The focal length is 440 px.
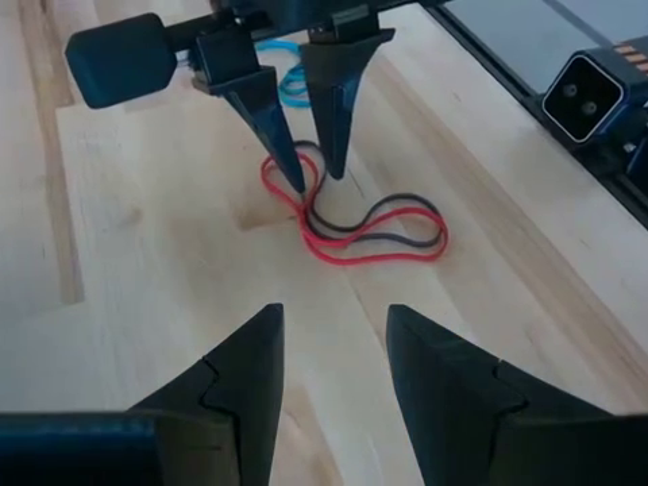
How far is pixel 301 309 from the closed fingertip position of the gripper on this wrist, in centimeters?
11.7

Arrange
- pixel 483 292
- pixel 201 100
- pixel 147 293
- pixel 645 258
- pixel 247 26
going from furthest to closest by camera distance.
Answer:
pixel 201 100
pixel 645 258
pixel 483 292
pixel 147 293
pixel 247 26

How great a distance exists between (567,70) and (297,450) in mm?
285

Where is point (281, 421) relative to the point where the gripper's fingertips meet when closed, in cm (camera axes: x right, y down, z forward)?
(-2.3, 6.0, 8.3)

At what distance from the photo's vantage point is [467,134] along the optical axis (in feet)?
1.03

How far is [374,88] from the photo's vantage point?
33.3 cm

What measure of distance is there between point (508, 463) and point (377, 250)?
193 mm

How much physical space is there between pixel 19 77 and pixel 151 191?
0.15m

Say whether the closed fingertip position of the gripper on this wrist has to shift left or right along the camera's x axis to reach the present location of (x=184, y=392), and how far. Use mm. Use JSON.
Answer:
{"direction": "left", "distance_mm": 24}

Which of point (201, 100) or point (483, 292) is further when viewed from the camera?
point (201, 100)

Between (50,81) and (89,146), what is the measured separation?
7.9 cm

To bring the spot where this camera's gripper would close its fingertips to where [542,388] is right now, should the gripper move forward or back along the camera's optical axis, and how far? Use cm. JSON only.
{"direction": "back", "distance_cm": 4.3}

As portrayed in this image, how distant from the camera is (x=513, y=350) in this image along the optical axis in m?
0.22

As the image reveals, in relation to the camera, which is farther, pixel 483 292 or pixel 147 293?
pixel 483 292

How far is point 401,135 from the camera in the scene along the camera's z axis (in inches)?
12.05

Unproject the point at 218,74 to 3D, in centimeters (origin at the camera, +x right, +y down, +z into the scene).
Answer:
(-4.6, -7.2, 18.5)

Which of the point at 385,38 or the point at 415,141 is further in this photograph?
the point at 415,141

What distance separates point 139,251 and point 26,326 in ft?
0.21

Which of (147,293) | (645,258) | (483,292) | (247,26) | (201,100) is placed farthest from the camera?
(201,100)

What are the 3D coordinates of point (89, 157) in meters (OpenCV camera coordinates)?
(-0.149, -0.054, 0.268)

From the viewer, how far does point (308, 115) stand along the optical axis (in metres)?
0.31

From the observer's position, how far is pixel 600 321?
23.9 cm

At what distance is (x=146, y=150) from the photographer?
0.904ft

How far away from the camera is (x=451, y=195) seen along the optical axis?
0.917 ft

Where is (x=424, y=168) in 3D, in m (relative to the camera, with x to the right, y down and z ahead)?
(0.065, -0.049, 0.290)

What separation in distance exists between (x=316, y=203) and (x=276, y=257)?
4.5cm

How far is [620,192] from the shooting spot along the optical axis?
0.29 m
